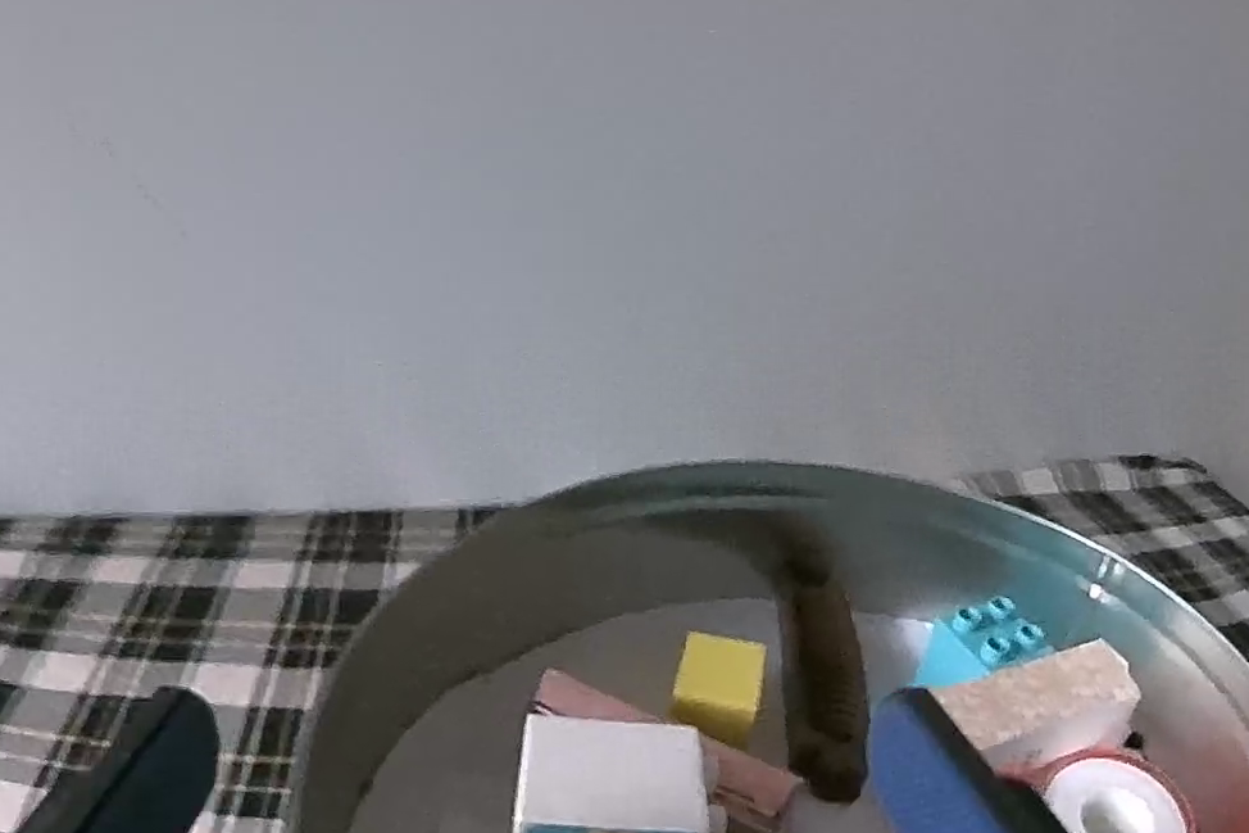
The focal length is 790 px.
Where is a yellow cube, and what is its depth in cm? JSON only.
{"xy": [721, 683], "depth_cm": 21.7}
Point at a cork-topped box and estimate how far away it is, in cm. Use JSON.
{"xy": [1039, 687], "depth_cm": 18.5}
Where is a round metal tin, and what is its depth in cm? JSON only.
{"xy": [359, 751], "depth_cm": 19.1}
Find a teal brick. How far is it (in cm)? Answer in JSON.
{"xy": [981, 638], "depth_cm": 21.4}
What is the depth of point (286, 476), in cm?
36.5
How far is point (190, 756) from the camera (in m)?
0.091
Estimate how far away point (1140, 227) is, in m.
0.341
